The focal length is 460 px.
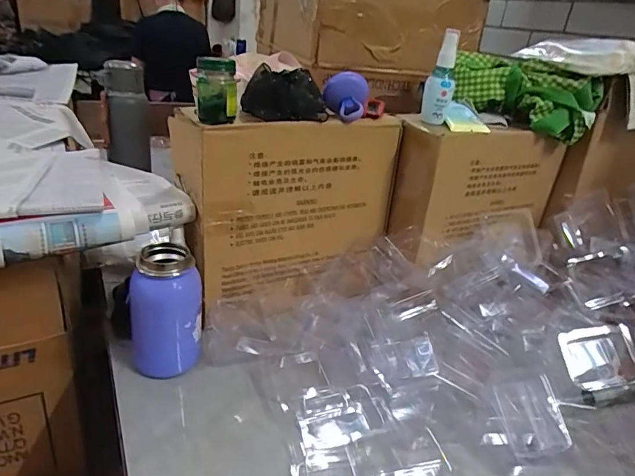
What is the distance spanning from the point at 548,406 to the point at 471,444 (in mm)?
111

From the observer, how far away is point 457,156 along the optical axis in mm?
618

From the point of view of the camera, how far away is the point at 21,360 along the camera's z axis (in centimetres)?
58.8

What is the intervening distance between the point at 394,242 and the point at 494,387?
228 millimetres

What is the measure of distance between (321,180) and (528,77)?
0.36 m

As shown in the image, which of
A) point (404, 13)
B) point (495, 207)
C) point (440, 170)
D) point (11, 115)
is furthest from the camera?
point (11, 115)

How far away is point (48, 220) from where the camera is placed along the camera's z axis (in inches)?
18.76

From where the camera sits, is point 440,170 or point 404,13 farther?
point 404,13

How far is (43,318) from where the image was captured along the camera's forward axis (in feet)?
1.89

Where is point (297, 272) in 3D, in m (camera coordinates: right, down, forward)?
(-0.028, 0.049, 0.657)

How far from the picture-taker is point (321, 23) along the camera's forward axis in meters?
0.77

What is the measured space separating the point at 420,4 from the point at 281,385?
68.4 centimetres

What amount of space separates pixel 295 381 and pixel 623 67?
60.8 cm

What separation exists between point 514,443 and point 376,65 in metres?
0.63

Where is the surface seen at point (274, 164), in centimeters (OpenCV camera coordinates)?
(-5.3, -9.0, 56.4)

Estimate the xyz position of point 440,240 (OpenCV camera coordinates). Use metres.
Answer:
(0.179, 0.003, 0.665)

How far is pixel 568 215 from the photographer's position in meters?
0.68

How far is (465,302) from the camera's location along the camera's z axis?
0.61 m

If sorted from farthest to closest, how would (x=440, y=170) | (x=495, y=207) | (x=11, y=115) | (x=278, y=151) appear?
(x=11, y=115) → (x=495, y=207) → (x=440, y=170) → (x=278, y=151)

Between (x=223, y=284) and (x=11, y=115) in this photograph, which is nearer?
(x=223, y=284)

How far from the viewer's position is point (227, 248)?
0.58 meters

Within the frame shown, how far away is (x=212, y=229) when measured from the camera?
565 mm

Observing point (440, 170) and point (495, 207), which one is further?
point (495, 207)
